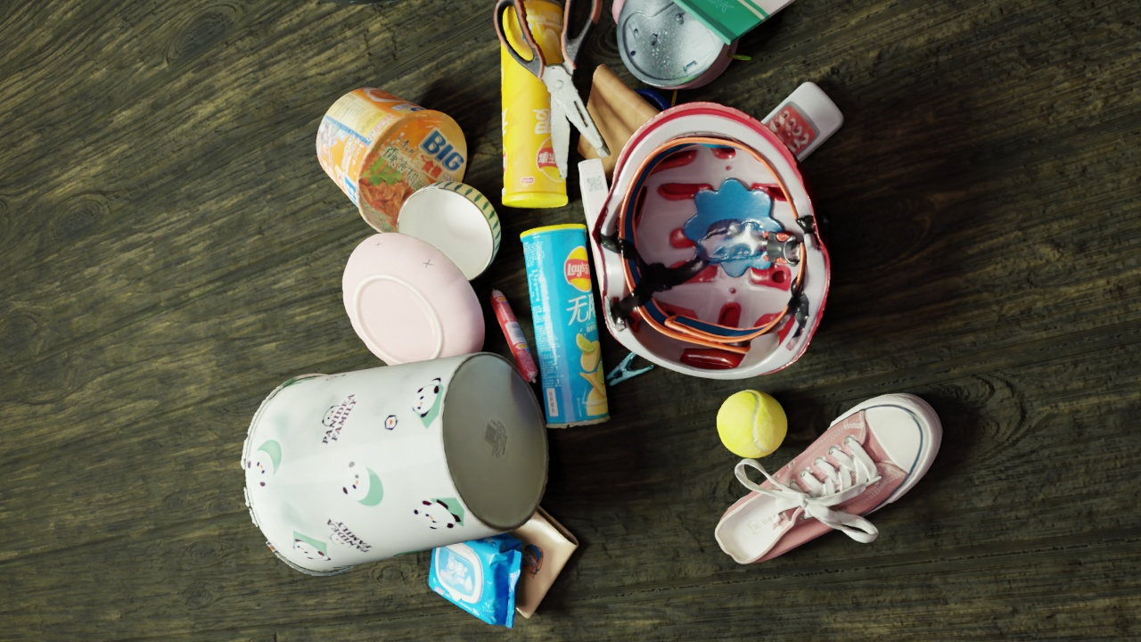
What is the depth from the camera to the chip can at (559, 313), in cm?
87.6
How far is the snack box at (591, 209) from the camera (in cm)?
84.2
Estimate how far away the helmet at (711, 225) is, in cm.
74.8
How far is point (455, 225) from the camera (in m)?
0.897
